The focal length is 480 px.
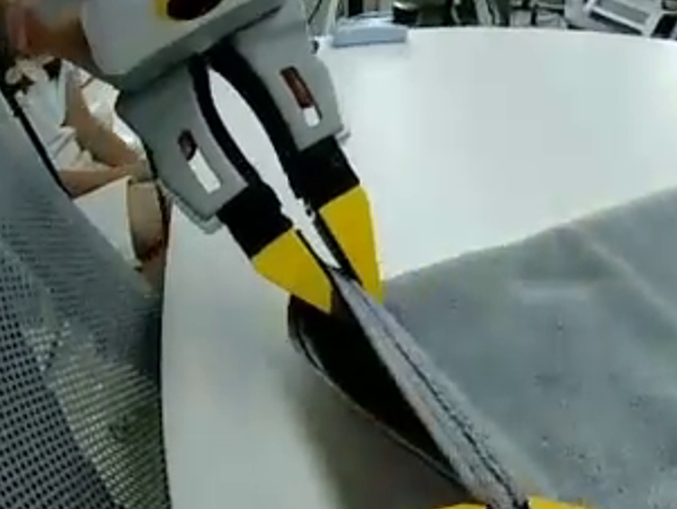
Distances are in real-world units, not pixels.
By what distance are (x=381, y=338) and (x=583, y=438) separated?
0.091 metres

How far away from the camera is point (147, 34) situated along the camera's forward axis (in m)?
0.139

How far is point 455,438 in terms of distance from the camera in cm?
12.5

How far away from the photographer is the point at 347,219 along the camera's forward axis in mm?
187

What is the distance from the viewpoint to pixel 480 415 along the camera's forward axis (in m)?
0.178

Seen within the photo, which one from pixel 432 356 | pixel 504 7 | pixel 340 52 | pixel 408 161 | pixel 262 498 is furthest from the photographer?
pixel 504 7

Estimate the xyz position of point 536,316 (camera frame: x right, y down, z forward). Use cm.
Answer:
(9.5, 3.0, 21.3)

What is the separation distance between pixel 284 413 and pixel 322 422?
0.062 ft

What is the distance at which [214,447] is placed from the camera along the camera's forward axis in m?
0.196

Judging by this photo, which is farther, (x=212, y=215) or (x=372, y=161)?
(x=372, y=161)

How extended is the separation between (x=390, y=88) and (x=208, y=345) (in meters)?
0.362

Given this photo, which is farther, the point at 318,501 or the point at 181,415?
the point at 181,415

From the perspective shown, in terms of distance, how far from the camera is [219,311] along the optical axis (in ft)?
0.853

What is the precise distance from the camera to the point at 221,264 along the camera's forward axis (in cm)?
29.2

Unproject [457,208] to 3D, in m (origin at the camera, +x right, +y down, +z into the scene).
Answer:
(0.079, -0.031, 0.309)

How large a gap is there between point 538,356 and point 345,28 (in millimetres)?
607

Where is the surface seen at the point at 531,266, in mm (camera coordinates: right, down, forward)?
(103, 6, 239)

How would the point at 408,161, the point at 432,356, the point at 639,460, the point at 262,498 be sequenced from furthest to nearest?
the point at 408,161 → the point at 432,356 → the point at 262,498 → the point at 639,460

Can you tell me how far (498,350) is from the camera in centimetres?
20.3

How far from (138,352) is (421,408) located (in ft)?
0.588

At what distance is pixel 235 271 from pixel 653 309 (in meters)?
0.239

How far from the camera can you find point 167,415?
8.32 inches

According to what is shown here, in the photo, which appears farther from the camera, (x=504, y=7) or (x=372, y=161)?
(x=504, y=7)
